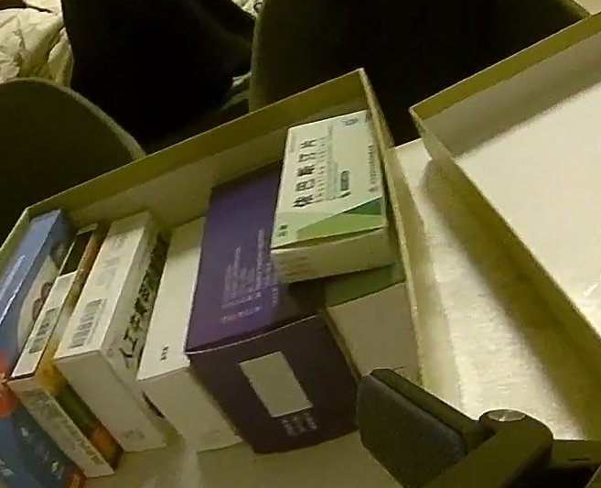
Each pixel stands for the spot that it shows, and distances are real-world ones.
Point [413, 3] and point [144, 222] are 20 inches apart.
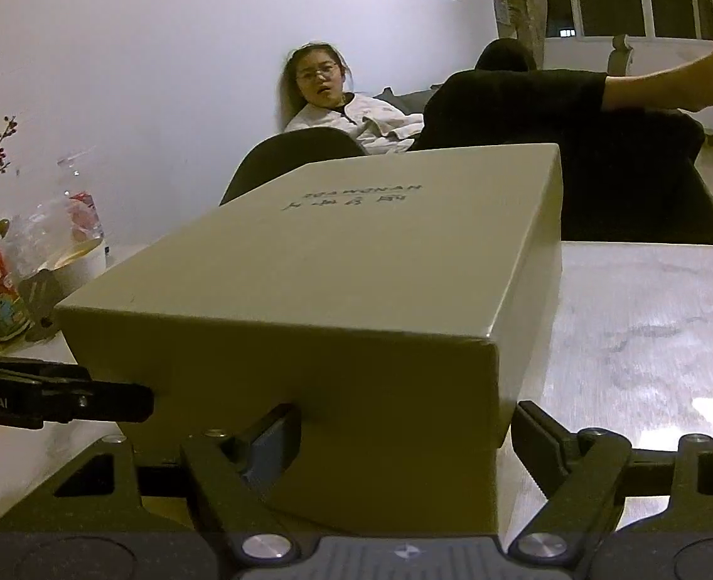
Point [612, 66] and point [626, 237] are 151 inches apart.
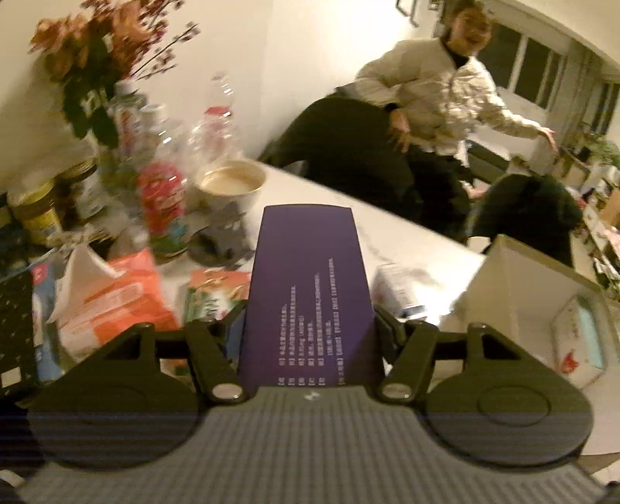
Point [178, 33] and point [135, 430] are 21 inches apart.
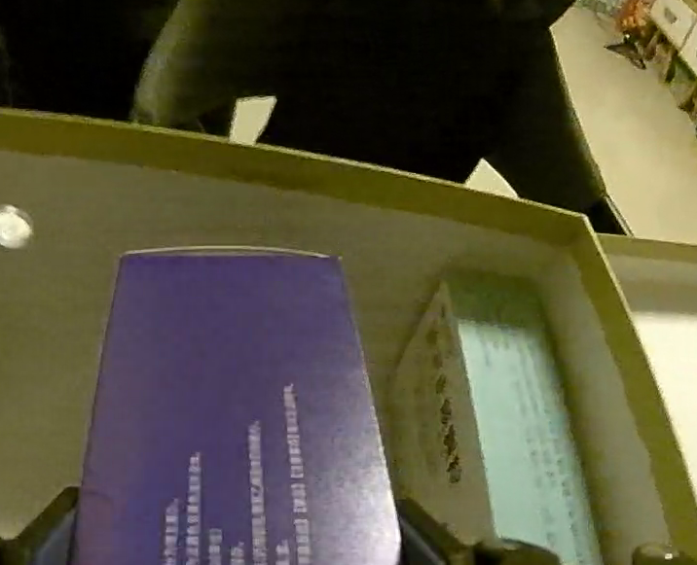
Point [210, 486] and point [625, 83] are 124 inches apart.
